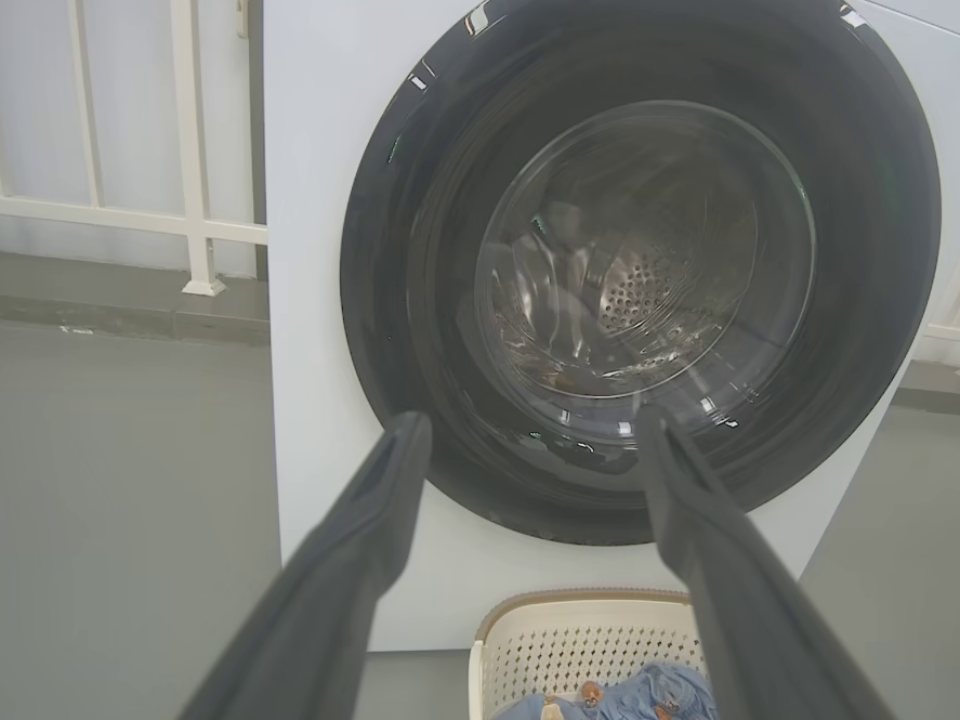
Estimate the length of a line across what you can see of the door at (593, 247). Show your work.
Real span ≈ 45.5 cm
Edge pixels: (341, 247), (937, 247)
Span in pixels = 937 − 341 = 596 px
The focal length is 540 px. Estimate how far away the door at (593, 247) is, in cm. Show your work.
Depth = focal length × real span ÷ span in pixels = 540 × 45.5 ÷ 596 = 41.2 cm
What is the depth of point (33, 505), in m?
0.679
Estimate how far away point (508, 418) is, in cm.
46.0
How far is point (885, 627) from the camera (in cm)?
74.2
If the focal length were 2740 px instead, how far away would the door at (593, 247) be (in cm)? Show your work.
Depth = focal length × real span ÷ span in pixels = 2740 × 45.5 ÷ 596 = 209.2 cm
